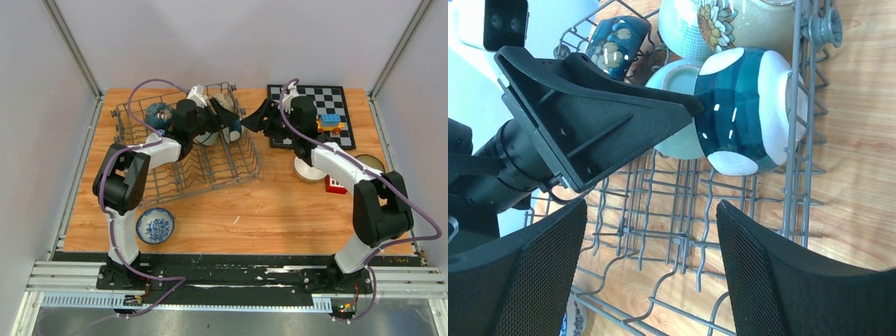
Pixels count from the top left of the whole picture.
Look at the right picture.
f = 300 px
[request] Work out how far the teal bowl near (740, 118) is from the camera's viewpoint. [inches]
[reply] 9.0 inches
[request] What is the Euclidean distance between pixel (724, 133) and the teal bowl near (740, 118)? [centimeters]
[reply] 1.7 centimeters
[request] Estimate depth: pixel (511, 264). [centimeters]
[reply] 7.4 centimeters
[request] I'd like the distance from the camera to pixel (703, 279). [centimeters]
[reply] 35.2 centimeters
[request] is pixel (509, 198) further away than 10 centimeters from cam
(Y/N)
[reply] Y
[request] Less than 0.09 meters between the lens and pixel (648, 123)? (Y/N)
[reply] N
